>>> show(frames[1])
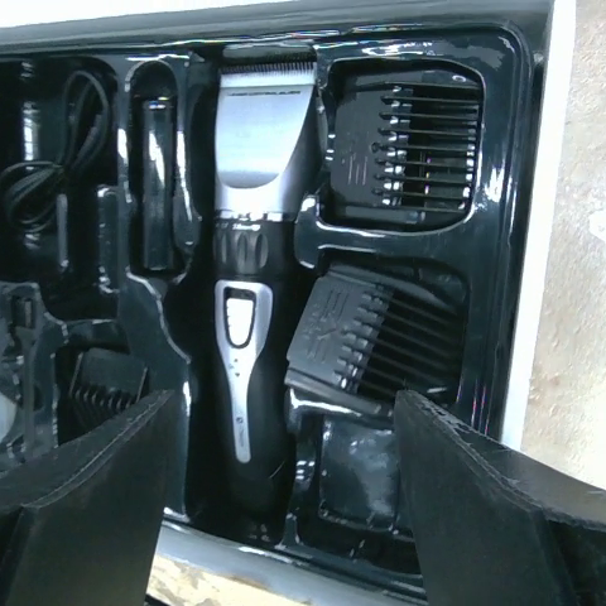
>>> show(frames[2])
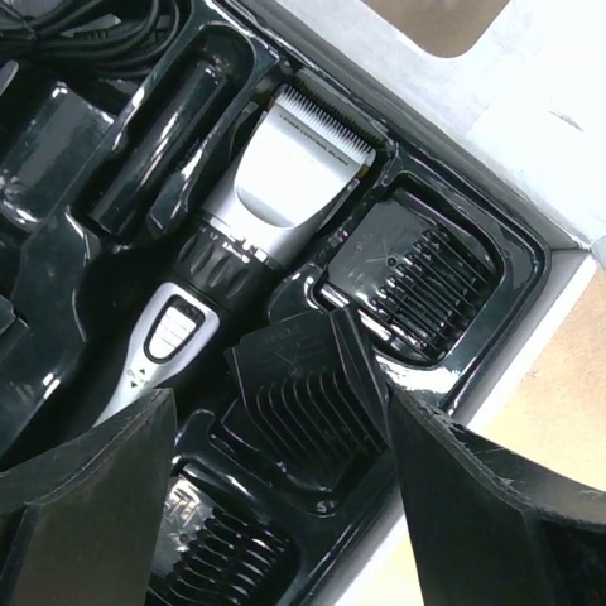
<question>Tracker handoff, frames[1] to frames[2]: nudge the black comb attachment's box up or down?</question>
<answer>down</answer>
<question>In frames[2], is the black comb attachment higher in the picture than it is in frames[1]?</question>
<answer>no</answer>
